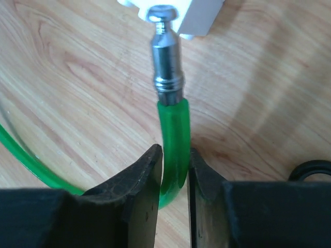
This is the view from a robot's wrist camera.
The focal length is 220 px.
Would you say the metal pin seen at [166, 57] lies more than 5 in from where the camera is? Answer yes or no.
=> no
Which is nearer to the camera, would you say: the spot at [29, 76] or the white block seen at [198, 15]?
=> The white block seen at [198, 15] sits closer.
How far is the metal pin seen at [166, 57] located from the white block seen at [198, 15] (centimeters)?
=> About 3.2 cm, straight-line.
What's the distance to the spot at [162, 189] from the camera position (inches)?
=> I'd say 5.4 in.
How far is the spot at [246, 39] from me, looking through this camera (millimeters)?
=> 113 mm.
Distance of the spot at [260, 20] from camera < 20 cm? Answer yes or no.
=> yes
